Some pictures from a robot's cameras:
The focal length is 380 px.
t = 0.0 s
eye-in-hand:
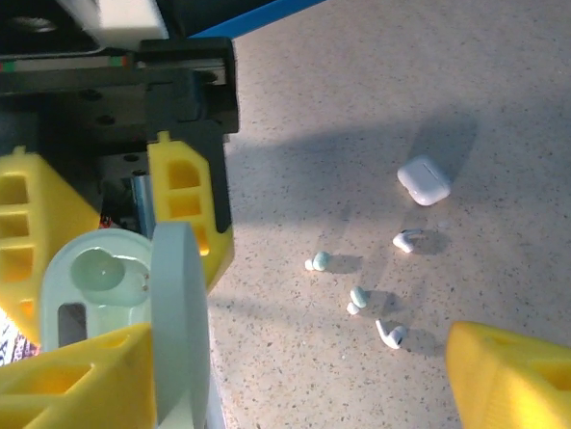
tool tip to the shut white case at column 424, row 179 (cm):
35.8
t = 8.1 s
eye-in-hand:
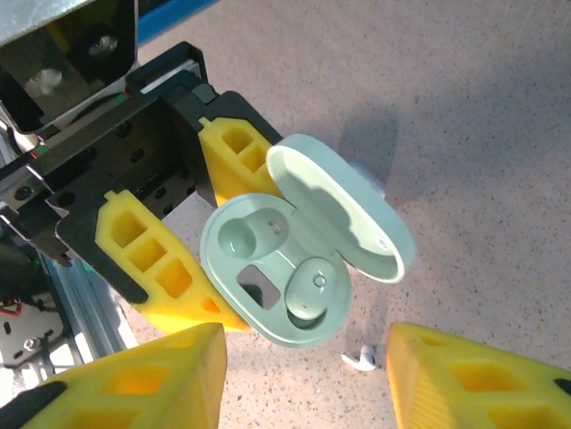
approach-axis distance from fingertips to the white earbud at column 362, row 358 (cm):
18.0
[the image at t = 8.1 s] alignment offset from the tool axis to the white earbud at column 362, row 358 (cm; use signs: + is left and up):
-5.5, -21.3
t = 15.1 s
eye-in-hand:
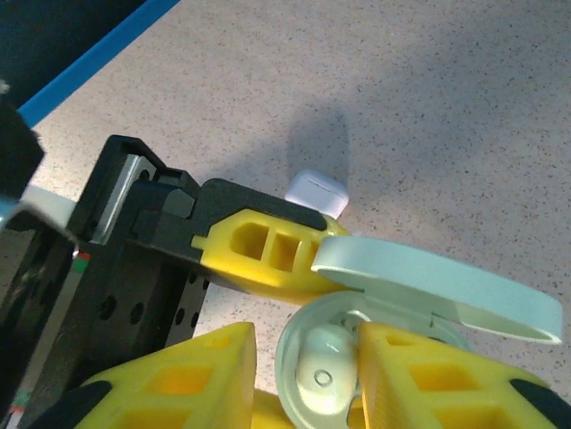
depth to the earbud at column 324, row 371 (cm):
9.2
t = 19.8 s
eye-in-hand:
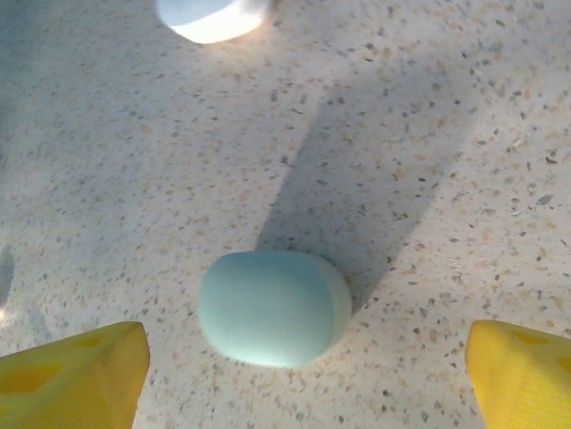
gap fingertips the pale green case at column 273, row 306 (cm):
4.0
